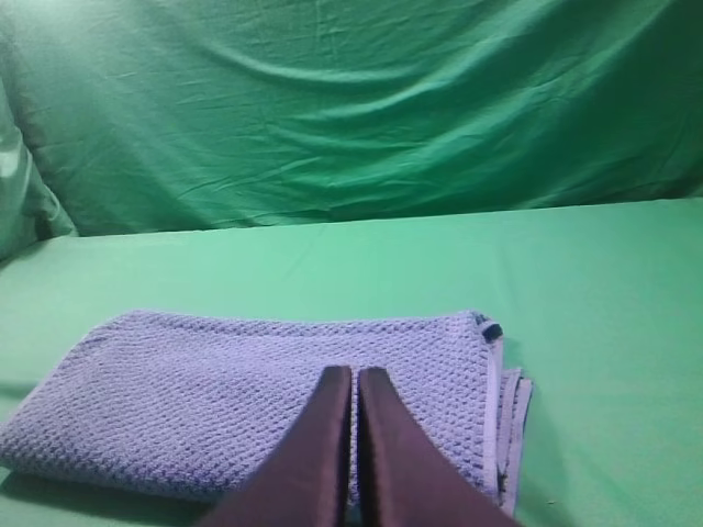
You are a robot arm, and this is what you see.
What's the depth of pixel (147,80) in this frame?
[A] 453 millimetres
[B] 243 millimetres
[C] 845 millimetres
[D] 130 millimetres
[C] 845 millimetres
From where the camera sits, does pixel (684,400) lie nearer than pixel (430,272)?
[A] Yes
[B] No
[A] Yes
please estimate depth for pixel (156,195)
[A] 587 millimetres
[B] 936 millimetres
[B] 936 millimetres
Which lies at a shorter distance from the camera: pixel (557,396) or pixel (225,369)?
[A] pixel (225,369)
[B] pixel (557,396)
[B] pixel (557,396)
